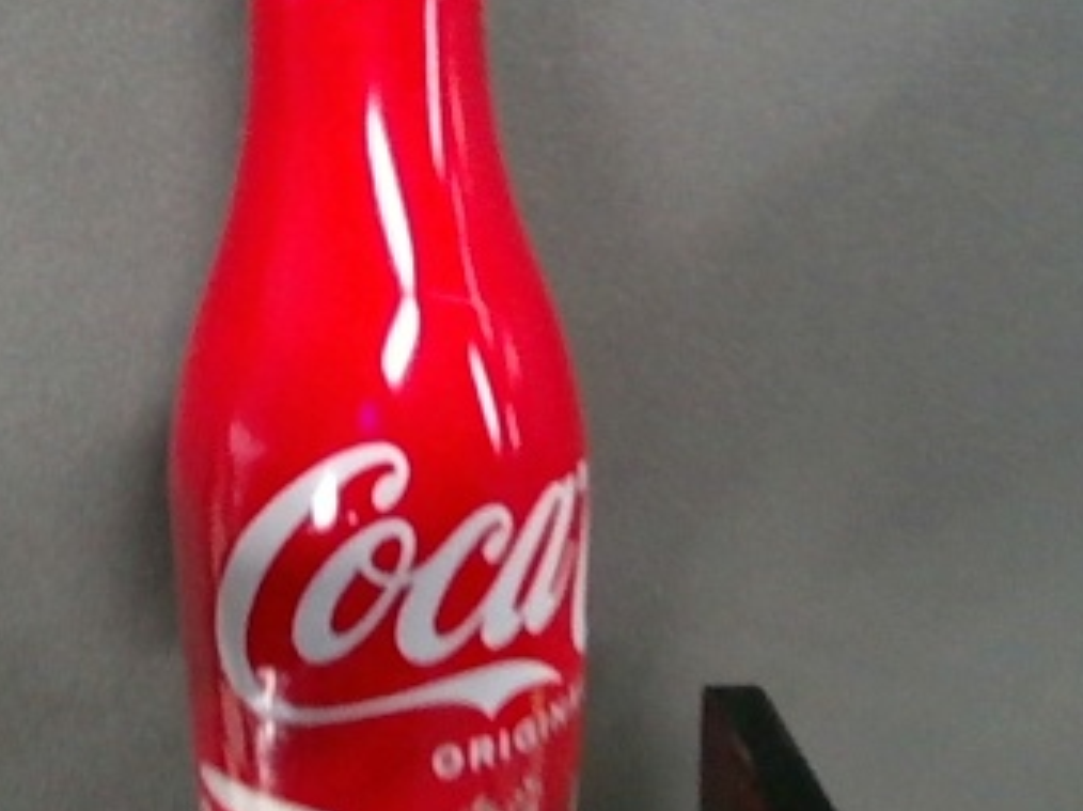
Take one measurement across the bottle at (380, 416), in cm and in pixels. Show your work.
Actual size ≈ 4.6 cm
Edges: (177, 416), (581, 416)
Apparent size = 581 - 177 = 404 px
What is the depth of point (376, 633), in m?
0.129
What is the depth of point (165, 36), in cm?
16.7
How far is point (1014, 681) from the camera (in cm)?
19.6
